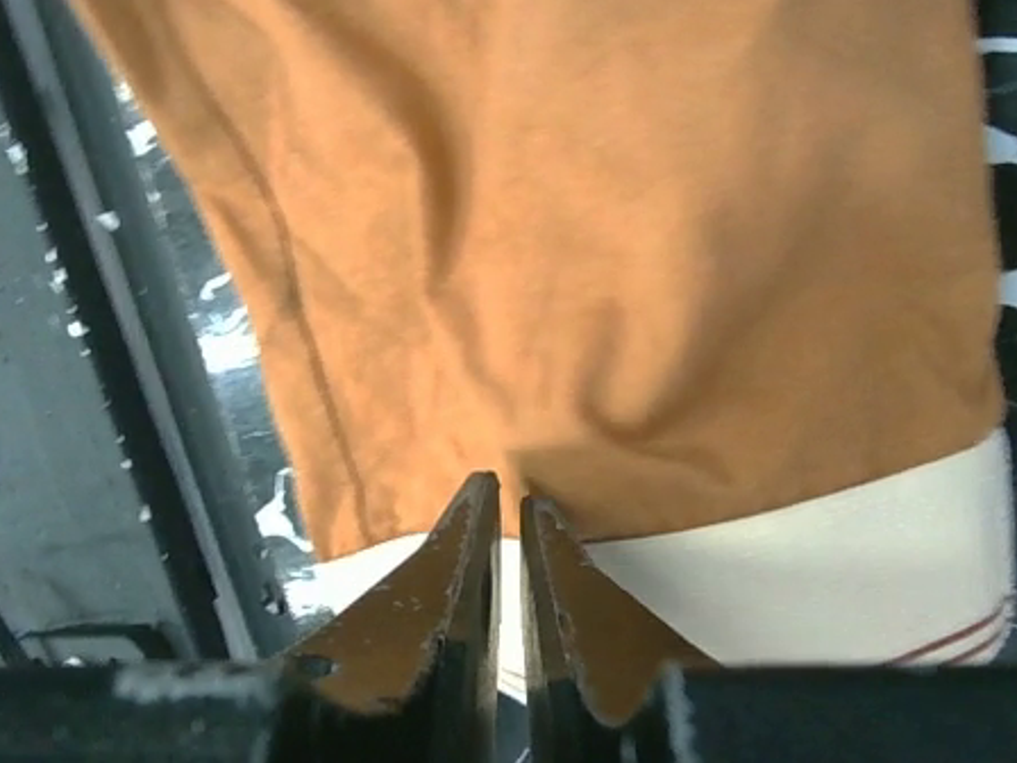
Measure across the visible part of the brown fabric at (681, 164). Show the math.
True span ≈ 15.3 cm
Opposite edges: (198, 196), (980, 145)
Span in the image = √((980 − 198)² + (196 − 145)²) = 784 px
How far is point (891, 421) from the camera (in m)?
0.143
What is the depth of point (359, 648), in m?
0.079
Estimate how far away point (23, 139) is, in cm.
24.4
